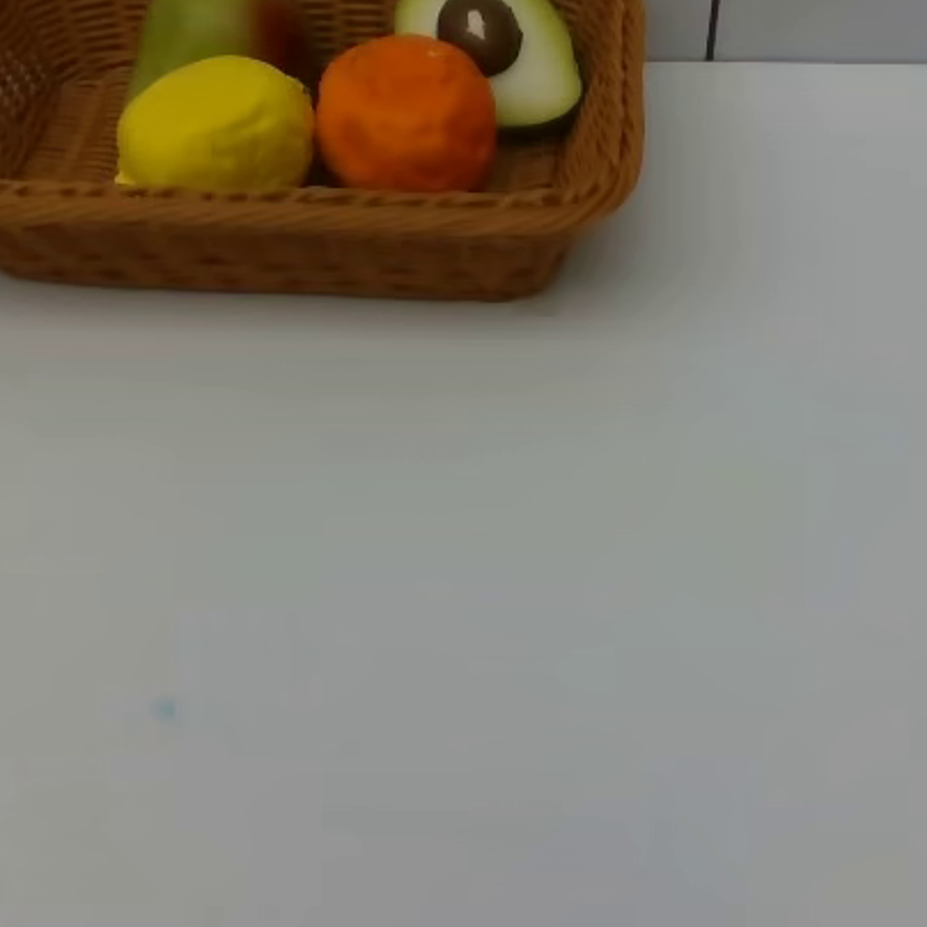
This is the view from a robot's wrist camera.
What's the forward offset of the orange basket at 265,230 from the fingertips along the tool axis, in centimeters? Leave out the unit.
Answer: 39.4
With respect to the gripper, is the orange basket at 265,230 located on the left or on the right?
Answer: left
